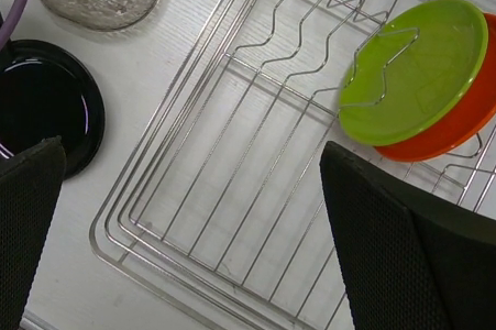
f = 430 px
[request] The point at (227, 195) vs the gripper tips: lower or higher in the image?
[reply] lower
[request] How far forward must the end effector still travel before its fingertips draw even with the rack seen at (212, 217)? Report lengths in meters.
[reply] around 0.109 m
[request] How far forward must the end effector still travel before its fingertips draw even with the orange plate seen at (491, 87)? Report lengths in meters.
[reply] around 0.129 m
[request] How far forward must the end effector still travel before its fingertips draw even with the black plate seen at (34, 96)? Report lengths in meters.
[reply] around 0.209 m
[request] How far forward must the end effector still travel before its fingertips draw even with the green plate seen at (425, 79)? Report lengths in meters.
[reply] around 0.158 m
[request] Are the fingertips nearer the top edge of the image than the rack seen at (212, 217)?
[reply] yes
